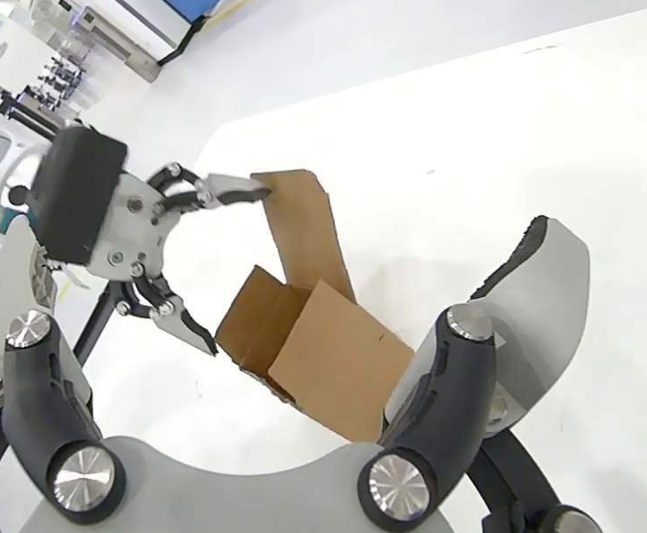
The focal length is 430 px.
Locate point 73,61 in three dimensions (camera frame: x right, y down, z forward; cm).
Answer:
(-280.7, -222.0, 402.7)

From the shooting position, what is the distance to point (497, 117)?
1.315ft

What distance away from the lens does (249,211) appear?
62.7cm

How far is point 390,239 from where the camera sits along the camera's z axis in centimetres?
42.8

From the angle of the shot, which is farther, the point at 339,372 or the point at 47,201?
the point at 339,372

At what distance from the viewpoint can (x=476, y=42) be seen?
4.699ft

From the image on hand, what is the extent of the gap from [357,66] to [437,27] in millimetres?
399

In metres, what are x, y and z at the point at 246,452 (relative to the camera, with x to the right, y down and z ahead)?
(-0.082, 0.181, 0.436)

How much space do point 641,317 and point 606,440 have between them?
0.072 meters

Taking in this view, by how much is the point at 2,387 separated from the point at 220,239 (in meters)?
0.588

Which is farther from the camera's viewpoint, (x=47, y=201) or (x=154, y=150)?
(x=154, y=150)

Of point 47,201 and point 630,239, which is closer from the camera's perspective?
point 47,201

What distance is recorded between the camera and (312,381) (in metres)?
0.305

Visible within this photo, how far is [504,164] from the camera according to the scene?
1.237ft

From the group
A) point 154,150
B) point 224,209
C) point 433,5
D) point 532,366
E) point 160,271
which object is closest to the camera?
point 532,366

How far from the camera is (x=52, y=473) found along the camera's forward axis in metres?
0.063

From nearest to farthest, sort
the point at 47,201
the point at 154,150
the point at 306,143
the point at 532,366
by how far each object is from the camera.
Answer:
the point at 532,366, the point at 47,201, the point at 306,143, the point at 154,150

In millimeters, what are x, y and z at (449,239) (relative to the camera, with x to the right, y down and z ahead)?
(102, -23, 385)

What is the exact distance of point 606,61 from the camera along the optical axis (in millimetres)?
347

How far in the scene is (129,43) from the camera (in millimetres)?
3941

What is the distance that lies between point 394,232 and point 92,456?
383 mm

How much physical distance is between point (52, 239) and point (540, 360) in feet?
0.649

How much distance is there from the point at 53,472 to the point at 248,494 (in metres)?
0.030
